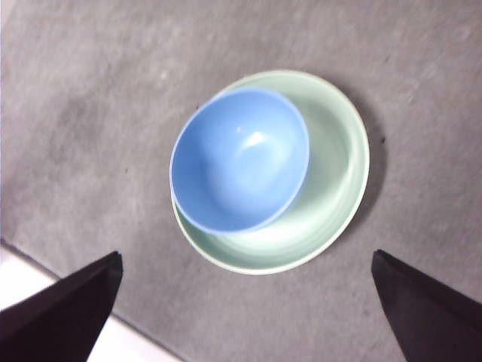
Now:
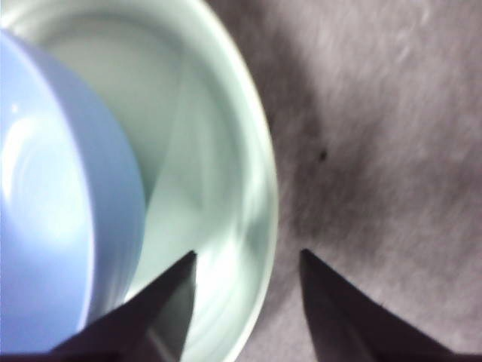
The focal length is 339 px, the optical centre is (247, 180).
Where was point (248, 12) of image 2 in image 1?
[344, 93]
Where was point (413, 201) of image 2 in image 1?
[424, 151]
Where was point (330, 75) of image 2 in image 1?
[381, 110]
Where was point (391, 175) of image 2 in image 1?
[413, 142]
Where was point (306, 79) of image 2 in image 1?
[371, 113]
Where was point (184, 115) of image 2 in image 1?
[318, 134]
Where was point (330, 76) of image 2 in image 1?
[382, 110]
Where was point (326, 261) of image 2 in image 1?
[390, 183]
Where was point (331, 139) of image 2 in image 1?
[385, 133]
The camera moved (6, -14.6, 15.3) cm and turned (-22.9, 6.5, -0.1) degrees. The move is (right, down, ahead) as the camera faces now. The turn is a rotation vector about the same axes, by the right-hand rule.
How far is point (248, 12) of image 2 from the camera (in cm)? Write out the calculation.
Same point in image 1: (344, 93)
Lens distortion: small
With the camera's turn undone = (344, 93) rotated by (22.9, -6.5, 0.1) degrees = (319, -72)
Disparity in y = -72 - 12 = -84 px
Pixels from centre = -72 - 180 = -252 px
Depth = (focal length * move down - pixels from centre * move ahead) / disparity = (339 * (-14.6) - (-252) * 15.3) / (-84) = (-4949.4 - (-3855.6)) / (-84) = -1093.8 / (-84) = 13.0 cm
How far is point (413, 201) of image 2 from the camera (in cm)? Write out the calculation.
Same point in image 1: (424, 151)
Lens distortion: small
With the camera's turn undone = (424, 151) rotated by (22.9, -6.5, 0.1) degrees = (395, 8)
Disparity in y = 8 - 201 = -193 px
Pixels from centre = 8 - 180 = -172 px
Depth = (focal length * move down - pixels from centre * move ahead) / disparity = (339 * (-14.6) - (-172) * 15.3) / (-193) = (-4949.4 - (-2631.6)) / (-193) = -2317.8 / (-193) = 12.0 cm
